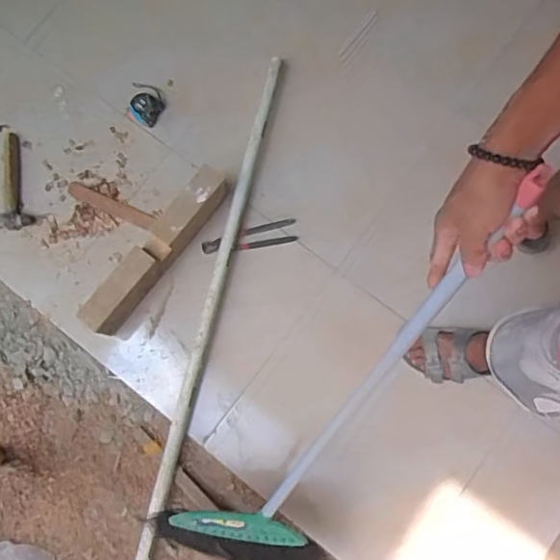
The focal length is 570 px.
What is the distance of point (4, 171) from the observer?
129.1cm

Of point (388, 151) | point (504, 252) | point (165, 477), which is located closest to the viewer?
point (504, 252)

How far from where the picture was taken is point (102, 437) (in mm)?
1224

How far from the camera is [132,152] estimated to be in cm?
131.7

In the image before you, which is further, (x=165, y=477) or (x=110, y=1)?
(x=110, y=1)

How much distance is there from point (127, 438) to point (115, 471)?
0.071 metres

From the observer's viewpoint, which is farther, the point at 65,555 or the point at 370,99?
the point at 370,99

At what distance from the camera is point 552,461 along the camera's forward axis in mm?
1147

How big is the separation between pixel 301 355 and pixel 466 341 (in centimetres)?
34.2

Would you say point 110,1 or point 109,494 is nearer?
point 109,494

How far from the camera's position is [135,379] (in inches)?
48.24

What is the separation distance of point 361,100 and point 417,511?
903 millimetres

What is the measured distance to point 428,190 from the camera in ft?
4.085

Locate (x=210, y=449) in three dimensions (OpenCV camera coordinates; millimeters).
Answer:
(-147, 358, 1198)

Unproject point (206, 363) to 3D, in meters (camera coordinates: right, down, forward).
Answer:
(-0.156, 0.177, 1.206)

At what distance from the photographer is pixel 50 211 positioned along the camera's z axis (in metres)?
1.292

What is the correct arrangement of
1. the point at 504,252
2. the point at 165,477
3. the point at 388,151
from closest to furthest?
1. the point at 504,252
2. the point at 165,477
3. the point at 388,151

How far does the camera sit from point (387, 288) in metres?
1.220

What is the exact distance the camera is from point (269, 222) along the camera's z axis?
1271mm

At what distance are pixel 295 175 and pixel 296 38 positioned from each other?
0.320 m

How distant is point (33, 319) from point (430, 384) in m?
0.869

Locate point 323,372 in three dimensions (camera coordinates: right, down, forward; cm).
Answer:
(9.5, 20.1, 122.7)

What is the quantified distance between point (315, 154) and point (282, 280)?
301mm
